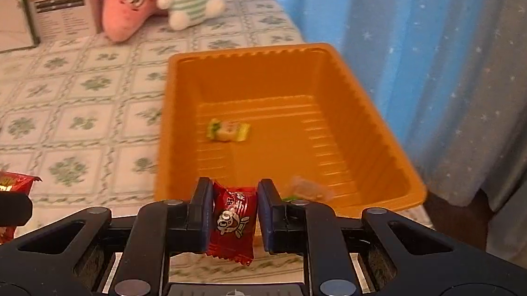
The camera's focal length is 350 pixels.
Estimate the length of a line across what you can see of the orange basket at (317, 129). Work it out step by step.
Physical size: about 22.2 cm
Edge pixels: (162, 114), (392, 135)
Apparent size = sqrt((392 - 162)^2 + (135 - 114)^2) = 231 px
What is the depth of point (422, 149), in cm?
114.1
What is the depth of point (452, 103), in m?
0.993
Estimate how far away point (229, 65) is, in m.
0.443
